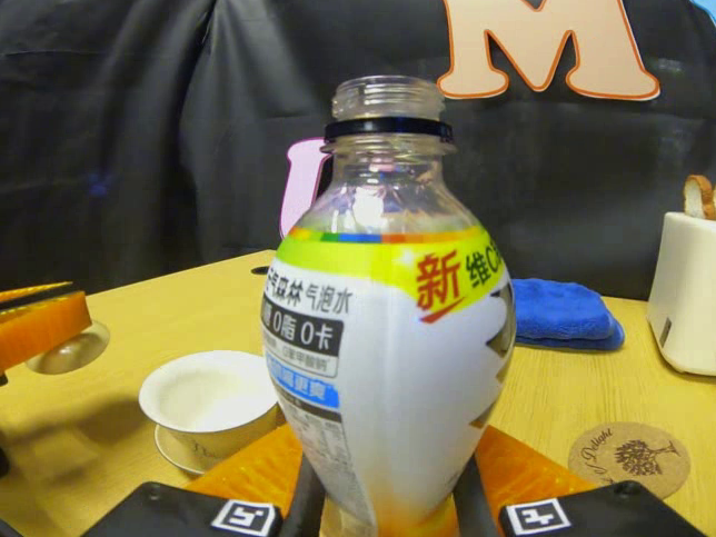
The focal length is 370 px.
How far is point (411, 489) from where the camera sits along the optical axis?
7.7 centimetres

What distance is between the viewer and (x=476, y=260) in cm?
7.0

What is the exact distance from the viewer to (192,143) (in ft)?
2.568

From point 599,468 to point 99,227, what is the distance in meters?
0.983

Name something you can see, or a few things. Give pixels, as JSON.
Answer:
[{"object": "teacup", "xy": [210, 397]}, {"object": "uncapped water bottle", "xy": [388, 330]}]

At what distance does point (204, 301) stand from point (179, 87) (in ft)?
2.078

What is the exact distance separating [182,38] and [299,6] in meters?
0.311

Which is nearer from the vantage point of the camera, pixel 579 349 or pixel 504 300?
pixel 504 300

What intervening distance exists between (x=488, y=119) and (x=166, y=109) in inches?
28.50

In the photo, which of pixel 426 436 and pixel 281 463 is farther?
pixel 281 463

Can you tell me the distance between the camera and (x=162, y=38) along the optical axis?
58.2 cm

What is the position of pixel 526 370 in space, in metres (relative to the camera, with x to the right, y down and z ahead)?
(0.165, 0.118, 0.314)

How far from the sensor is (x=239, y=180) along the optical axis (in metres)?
0.824

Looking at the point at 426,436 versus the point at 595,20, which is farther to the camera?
the point at 595,20

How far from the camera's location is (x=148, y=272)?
0.785 meters

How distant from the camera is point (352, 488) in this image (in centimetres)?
8.1

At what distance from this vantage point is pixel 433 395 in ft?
0.214

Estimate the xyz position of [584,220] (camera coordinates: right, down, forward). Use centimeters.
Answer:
(35.1, -8.4, 47.2)
